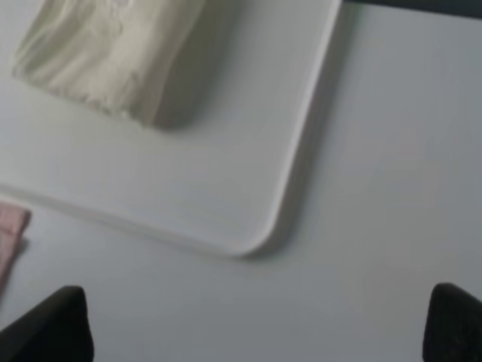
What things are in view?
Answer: White tray, cream cloth, pink fabric, white surface, black gripper fingertips
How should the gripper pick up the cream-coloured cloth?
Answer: Pinch a raised fold of the fabric gently between the fingers and lift it straight up.
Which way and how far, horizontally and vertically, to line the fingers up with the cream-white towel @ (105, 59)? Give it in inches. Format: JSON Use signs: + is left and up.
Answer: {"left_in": 3.9, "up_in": 0.9}
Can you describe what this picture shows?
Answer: A slightly blurry view from above shows a cream cloth on a white tray on a pale surface, with a bit of pink fabric at the left edge and dark gripper tips in the lower corners.
